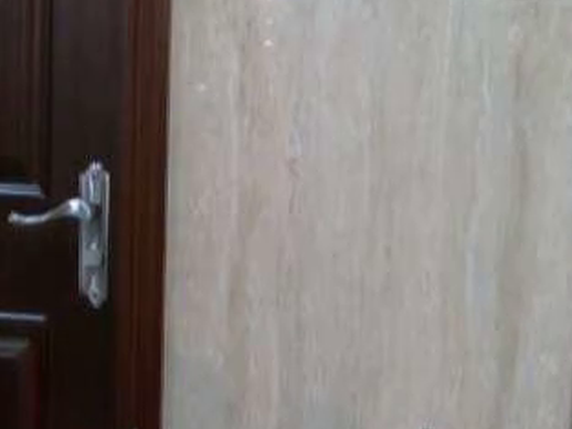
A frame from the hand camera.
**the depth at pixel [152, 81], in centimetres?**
The depth is 69.6 cm.

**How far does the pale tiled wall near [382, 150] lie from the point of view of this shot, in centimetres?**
Close to 72.7 cm.

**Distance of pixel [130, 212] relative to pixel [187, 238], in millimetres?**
My estimate is 72 mm.

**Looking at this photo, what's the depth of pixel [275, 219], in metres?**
Pixel [275, 219] sits about 0.725 m away.

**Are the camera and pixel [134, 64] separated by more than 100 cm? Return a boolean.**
false

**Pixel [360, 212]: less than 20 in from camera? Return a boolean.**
false

